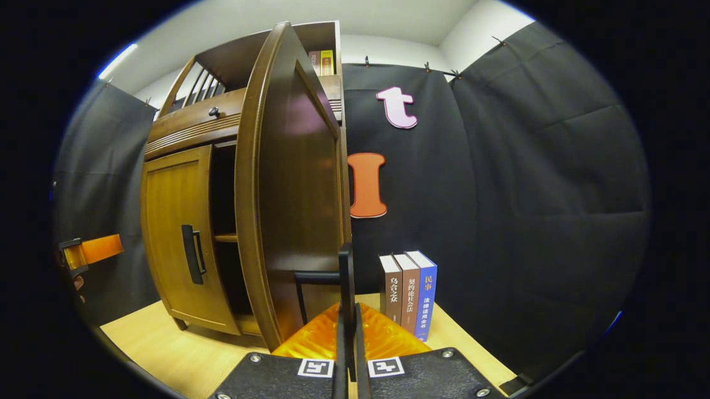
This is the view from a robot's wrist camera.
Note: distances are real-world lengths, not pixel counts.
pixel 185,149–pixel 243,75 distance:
0.624 metres
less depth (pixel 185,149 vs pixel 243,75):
Pixel 185,149
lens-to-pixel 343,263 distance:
0.114 metres
